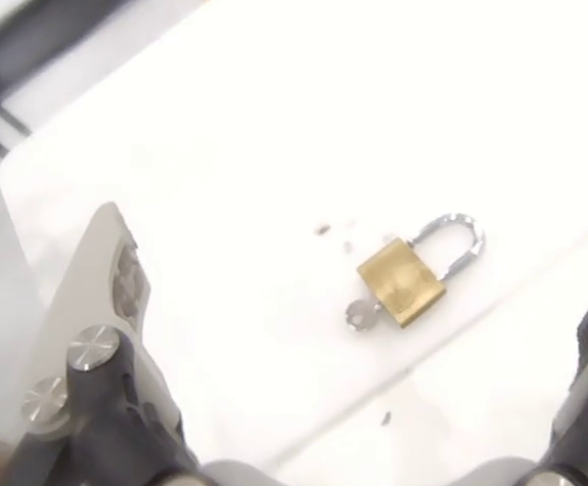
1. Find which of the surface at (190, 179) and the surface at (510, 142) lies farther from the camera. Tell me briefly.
My answer is the surface at (190, 179).
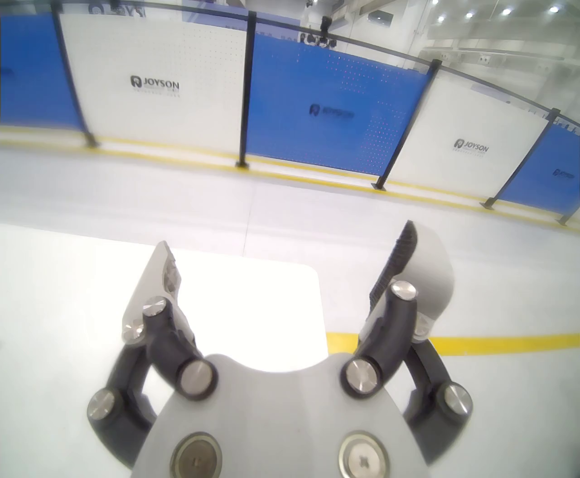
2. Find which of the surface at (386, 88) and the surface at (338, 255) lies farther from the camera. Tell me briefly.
My answer is the surface at (386, 88).
